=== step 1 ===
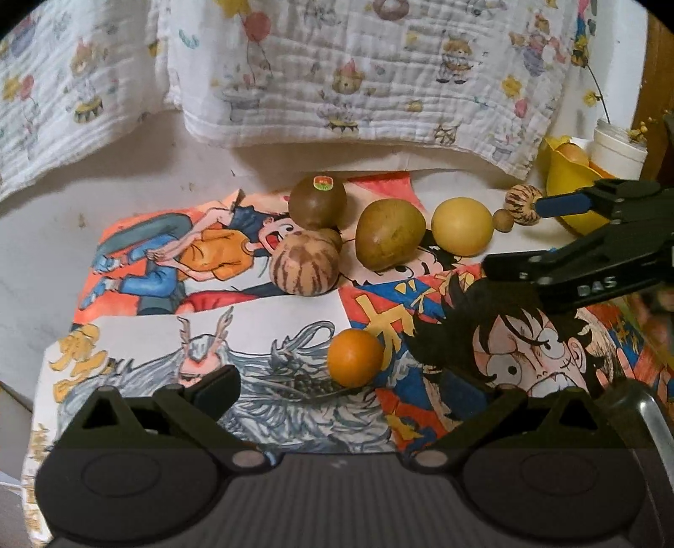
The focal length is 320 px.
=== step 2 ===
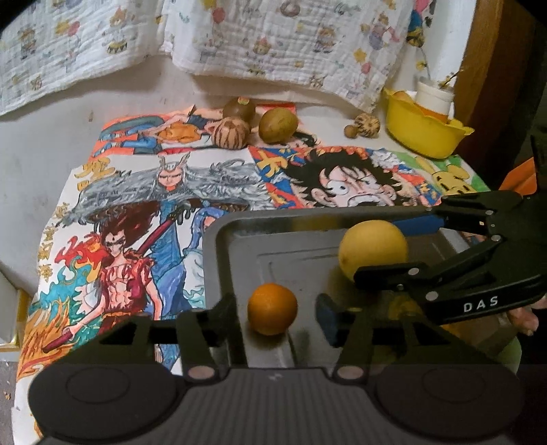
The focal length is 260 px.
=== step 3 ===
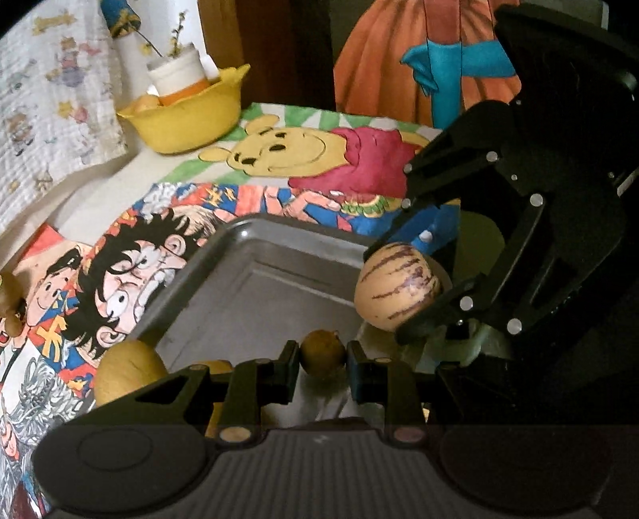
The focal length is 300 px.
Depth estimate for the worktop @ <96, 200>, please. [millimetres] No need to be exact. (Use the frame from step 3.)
Approx. 353 mm.
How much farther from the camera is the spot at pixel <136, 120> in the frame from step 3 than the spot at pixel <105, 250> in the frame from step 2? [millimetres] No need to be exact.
135 mm.
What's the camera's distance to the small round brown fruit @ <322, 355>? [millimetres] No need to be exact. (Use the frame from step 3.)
Approx. 150 mm.
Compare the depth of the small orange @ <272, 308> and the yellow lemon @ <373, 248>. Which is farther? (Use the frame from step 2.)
The yellow lemon.
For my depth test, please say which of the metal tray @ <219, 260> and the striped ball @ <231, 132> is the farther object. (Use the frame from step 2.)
The striped ball.
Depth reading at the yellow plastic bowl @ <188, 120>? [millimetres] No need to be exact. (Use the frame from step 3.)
Approx. 340 mm.
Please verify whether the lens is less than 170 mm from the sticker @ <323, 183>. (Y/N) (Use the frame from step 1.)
N.
